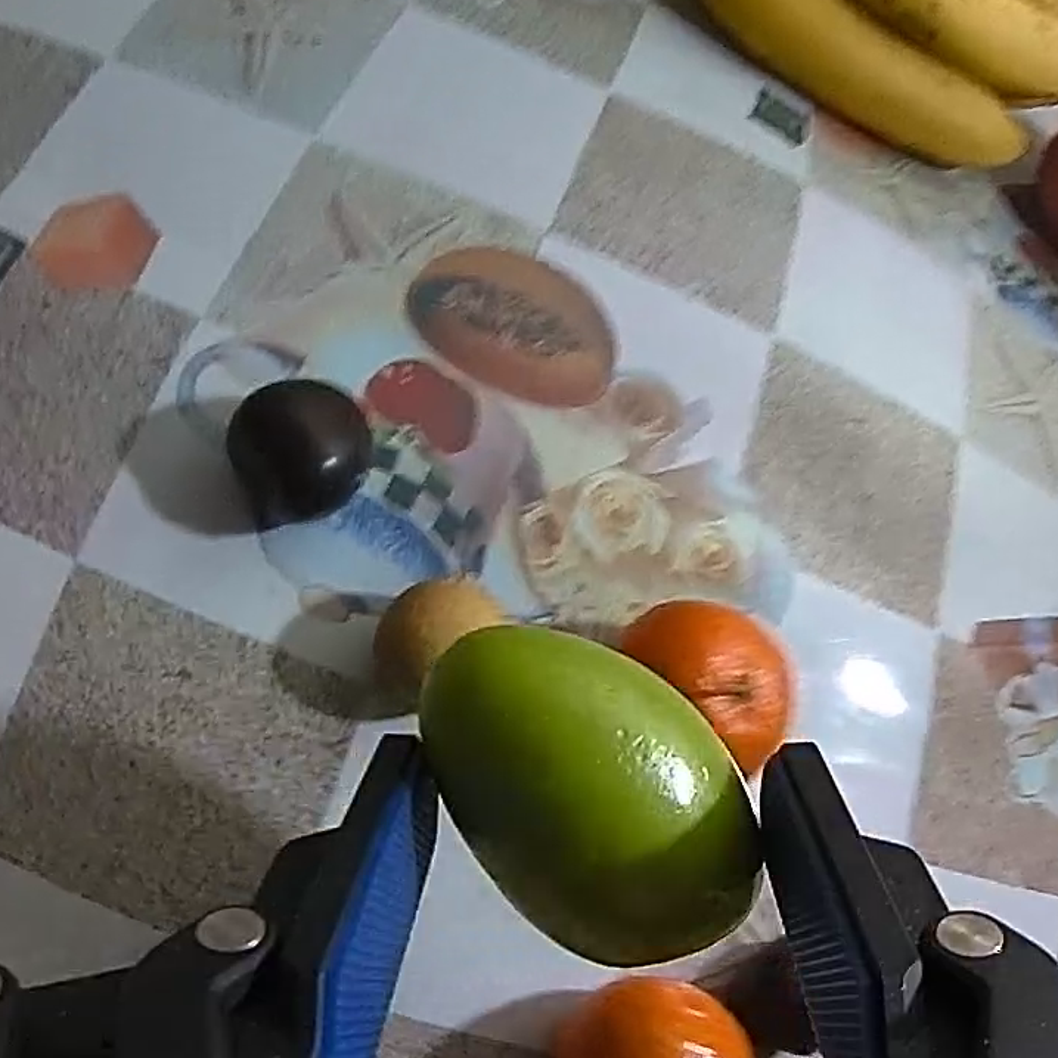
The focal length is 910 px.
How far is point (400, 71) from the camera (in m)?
0.229
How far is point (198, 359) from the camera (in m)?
0.186
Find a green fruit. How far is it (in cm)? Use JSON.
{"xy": [585, 776], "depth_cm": 10.8}
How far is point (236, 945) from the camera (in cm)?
7.3
